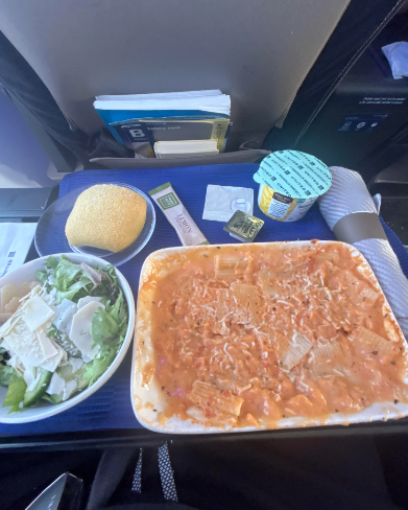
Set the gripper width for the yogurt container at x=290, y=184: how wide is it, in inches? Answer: My estimate is 2.9 inches.
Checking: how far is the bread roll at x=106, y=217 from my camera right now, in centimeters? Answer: The camera is 37.4 centimeters from the bread roll at x=106, y=217.
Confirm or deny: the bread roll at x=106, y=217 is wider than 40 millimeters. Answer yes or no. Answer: yes
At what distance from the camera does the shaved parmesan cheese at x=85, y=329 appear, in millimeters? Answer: That's 296 millimeters.
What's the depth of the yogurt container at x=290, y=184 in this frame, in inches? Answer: It's roughly 14.6 inches from the lens.
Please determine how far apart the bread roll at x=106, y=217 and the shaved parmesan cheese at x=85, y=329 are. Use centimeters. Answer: 13.0 centimeters or so.
